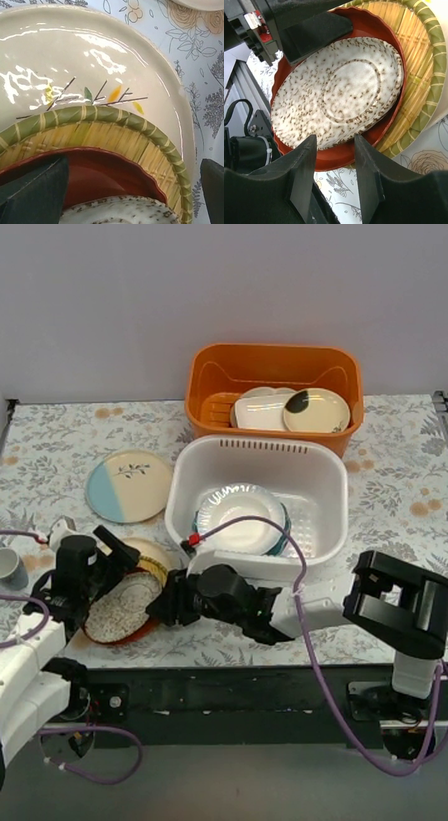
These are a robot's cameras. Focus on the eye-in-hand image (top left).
- In this image, is the sprig plate near (23, 60) over 300 millimetres away from the camera?
A) No B) Yes
- A) No
- In this image, is the spot at (104, 168) over 400 millimetres away from the camera?
A) No B) Yes
- A) No
- In this image, is the spot at (76, 118) over 90 millimetres away from the camera?
A) Yes B) No
- A) Yes
- In this image, is the spot at (172, 190) over 100 millimetres away from the camera?
A) No B) Yes
- B) Yes
- In this image, is the spot at (169, 96) over 100 millimetres away from the camera?
A) Yes B) No
- A) Yes
